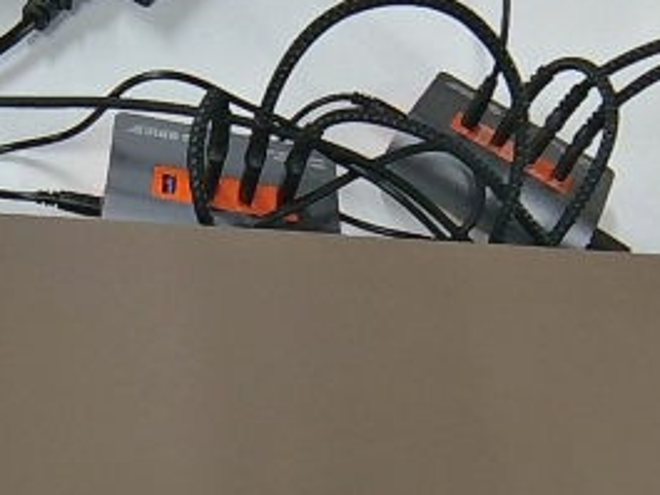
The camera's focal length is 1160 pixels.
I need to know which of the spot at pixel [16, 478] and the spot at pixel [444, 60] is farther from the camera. spot at pixel [444, 60]
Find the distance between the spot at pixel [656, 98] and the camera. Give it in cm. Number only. 59.1
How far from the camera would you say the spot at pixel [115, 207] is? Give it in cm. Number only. 43.8
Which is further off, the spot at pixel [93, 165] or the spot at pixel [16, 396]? spot at pixel [93, 165]
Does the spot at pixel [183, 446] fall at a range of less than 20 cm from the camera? No
